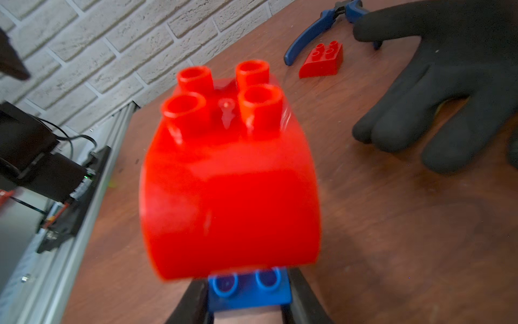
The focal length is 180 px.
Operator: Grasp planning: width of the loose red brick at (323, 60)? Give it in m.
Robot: around 0.042 m
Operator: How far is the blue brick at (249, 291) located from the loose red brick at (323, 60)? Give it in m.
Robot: around 0.226 m
